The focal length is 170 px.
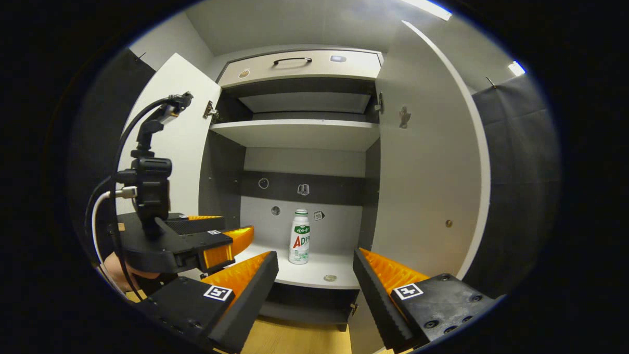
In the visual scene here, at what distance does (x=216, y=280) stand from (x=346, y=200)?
54.3 cm

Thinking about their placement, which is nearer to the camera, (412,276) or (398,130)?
(412,276)

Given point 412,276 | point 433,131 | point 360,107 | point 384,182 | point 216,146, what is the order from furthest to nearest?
point 360,107 → point 216,146 → point 384,182 → point 433,131 → point 412,276

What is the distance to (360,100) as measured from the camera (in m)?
0.52

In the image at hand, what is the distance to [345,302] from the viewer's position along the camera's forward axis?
0.46m

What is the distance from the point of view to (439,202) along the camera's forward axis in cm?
13.0

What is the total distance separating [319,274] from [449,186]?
16.68 inches

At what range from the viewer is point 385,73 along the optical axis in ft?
0.91

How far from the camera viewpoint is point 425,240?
0.467ft

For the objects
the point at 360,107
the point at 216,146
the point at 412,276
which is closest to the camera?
the point at 412,276

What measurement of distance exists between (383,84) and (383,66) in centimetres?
5.5

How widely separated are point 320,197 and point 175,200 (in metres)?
0.47

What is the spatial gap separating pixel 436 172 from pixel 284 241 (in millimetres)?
592

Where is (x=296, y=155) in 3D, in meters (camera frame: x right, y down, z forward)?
(-0.069, -0.091, 0.628)

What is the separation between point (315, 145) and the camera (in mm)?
581

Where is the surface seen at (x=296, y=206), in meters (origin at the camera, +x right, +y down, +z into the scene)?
(-0.067, 0.126, 0.605)

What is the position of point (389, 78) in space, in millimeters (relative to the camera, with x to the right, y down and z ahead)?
(154, -230, 262)

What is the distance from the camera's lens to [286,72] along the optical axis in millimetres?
387

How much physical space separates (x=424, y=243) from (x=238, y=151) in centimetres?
64.9

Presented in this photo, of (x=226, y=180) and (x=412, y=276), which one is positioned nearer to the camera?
(x=412, y=276)

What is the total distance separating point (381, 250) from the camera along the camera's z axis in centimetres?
27.5

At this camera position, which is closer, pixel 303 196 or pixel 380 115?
pixel 380 115

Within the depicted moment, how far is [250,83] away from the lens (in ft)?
1.34
